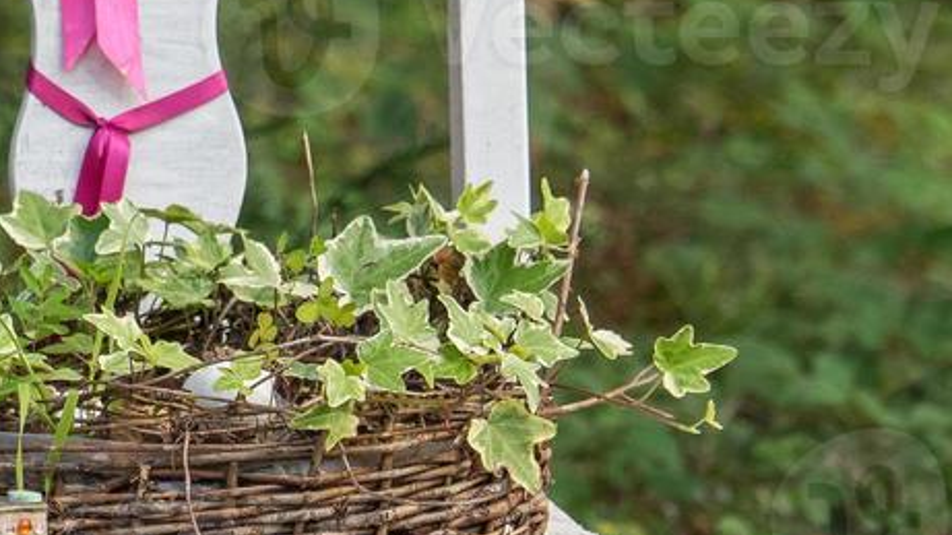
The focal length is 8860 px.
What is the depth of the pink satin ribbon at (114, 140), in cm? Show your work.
Edge pixels: (27, 92), (227, 92)
Real size ≈ 9.9 cm
Size in pixels = 227 - 27 = 200 px
Depth = focal length × real size / size in pixels = 8860 × 9.9 / 200 = 438.6 cm
